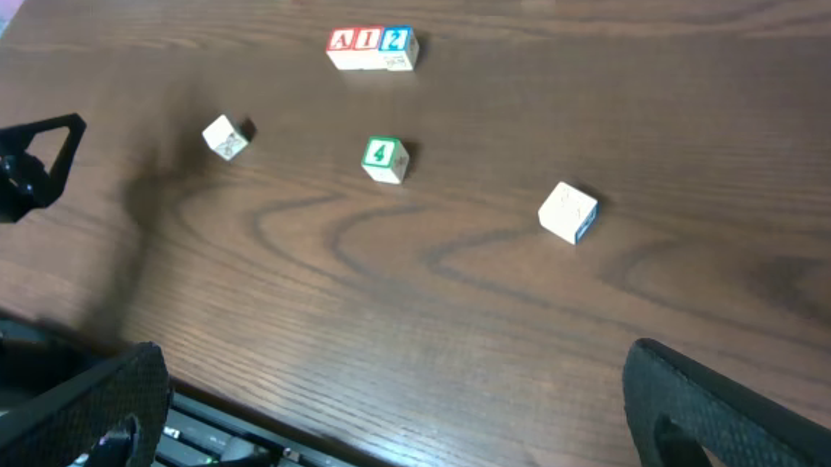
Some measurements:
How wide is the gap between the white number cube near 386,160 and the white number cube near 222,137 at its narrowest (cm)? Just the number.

15.8

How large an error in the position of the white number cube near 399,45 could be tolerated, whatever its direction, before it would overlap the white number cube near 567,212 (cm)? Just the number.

20.0

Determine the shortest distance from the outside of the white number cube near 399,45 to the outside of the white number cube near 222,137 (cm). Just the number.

16.6

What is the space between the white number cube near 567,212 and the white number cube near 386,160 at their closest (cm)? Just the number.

12.8

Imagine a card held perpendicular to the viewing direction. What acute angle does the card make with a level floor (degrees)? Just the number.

26

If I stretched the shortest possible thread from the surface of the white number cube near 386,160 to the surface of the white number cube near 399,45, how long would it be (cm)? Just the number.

9.4

